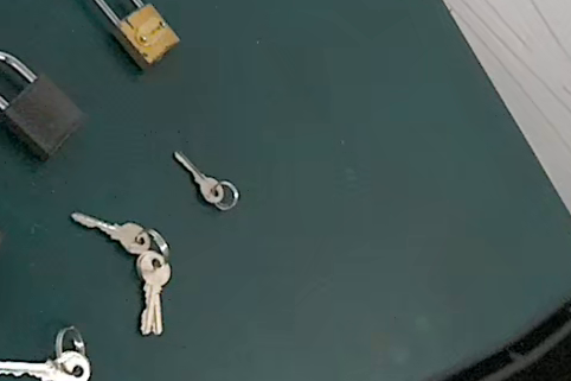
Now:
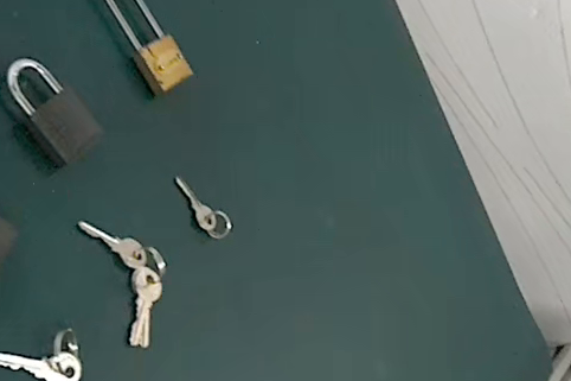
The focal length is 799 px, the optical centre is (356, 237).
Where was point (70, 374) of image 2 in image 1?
[78, 373]
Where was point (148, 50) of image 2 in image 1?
[128, 23]
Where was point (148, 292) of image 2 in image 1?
[155, 277]
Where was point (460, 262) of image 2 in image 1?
[501, 198]
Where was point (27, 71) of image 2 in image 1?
out of view
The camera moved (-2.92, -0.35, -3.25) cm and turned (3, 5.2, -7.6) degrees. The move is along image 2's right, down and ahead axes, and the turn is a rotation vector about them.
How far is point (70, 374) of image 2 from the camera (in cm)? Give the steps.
Match in image 1: (78, 373)
Lens distortion: small, but non-square pixels can throw off triangulation
Estimated depth ~ 37.4 cm
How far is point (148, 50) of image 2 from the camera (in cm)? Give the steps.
Match in image 1: (128, 23)
Lens distortion: small, but non-square pixels can throw off triangulation
Estimated depth ~ 45.3 cm
